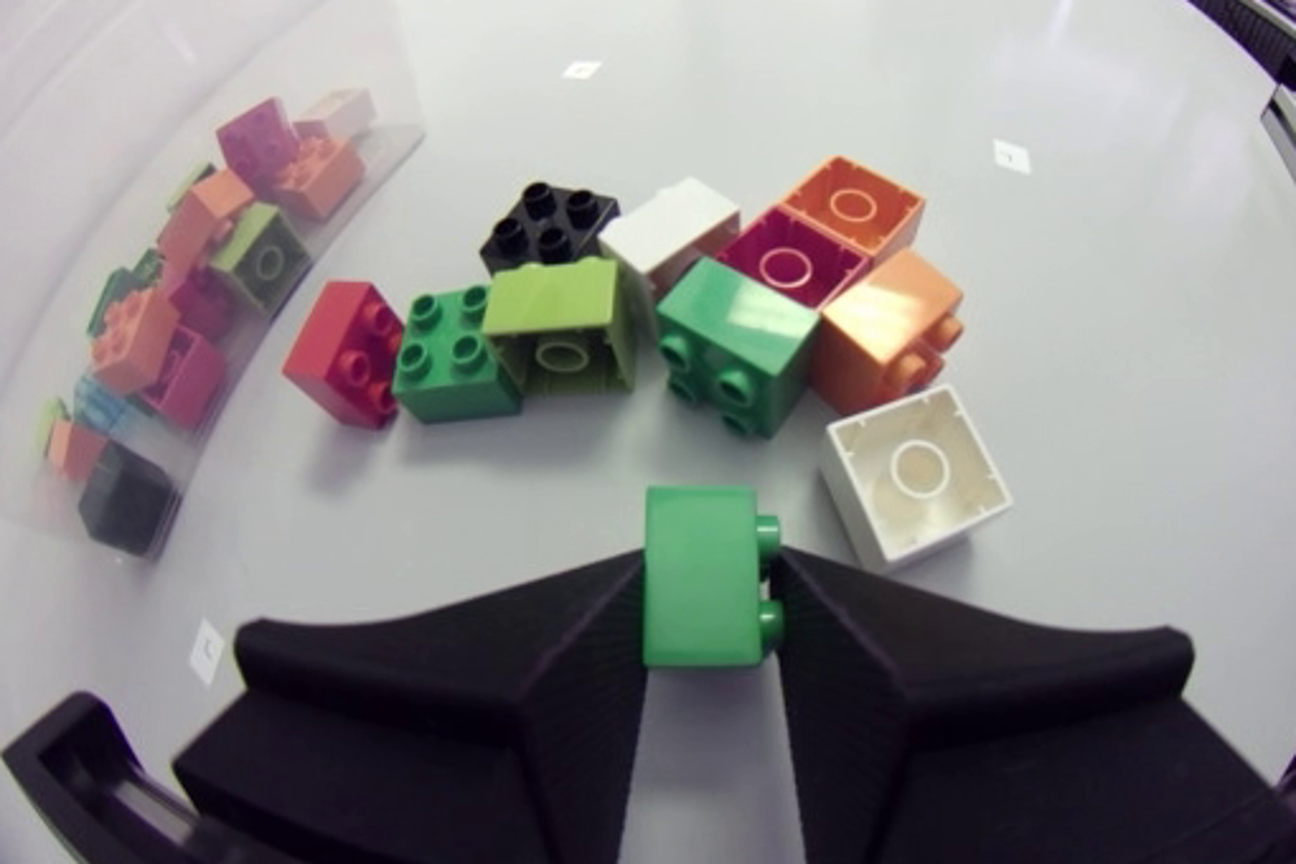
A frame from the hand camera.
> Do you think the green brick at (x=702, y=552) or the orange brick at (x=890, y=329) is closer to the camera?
the green brick
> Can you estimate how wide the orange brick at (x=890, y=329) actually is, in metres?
about 0.027 metres
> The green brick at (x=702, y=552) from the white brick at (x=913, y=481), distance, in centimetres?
about 4.9 centimetres
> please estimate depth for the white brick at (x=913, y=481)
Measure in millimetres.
about 115 millimetres
